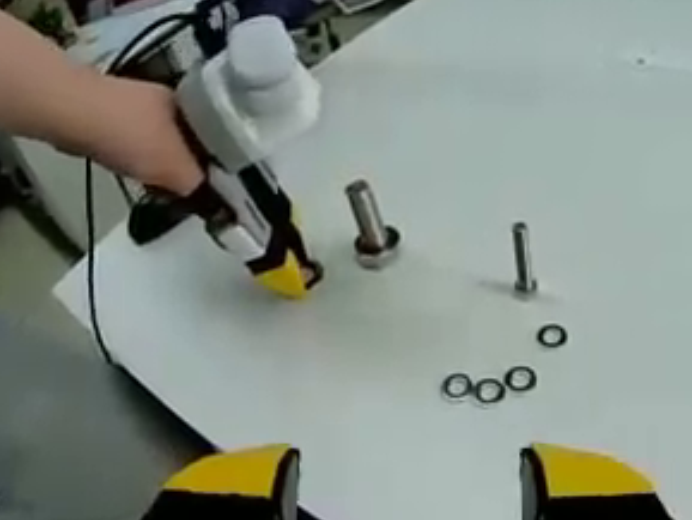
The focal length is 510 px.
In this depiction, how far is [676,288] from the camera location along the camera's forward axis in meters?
0.284

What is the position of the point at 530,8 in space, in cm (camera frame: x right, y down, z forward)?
(30.4, -42.0, 73.1)

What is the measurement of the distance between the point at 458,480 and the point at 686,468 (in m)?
0.125

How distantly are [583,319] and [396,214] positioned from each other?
0.622 feet

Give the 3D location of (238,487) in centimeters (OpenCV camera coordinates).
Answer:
(-2.1, 4.4, 9.0)

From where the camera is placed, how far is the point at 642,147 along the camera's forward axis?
39.6 cm

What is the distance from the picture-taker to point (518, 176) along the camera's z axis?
42.0cm

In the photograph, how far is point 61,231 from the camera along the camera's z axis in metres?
2.500

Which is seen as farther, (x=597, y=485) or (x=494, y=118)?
(x=494, y=118)

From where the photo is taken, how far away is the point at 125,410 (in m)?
0.369

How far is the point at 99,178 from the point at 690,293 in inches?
87.88

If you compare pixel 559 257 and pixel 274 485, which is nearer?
pixel 274 485

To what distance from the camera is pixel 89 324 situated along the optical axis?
45.5 cm

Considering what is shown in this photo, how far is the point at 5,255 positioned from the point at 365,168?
2.894 m

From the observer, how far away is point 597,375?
26.6 cm

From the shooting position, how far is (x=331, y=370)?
334mm

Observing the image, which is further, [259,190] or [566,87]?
[566,87]

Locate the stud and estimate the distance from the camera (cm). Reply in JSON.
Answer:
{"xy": [369, 221], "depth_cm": 37.1}
